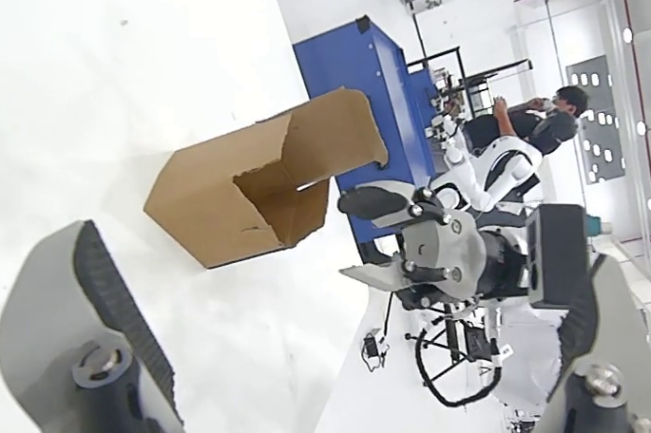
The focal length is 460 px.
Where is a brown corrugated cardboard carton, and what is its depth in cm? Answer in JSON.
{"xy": [225, 206], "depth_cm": 33.8}
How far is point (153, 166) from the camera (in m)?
0.363
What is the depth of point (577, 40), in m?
6.820
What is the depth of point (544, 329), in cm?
41.8
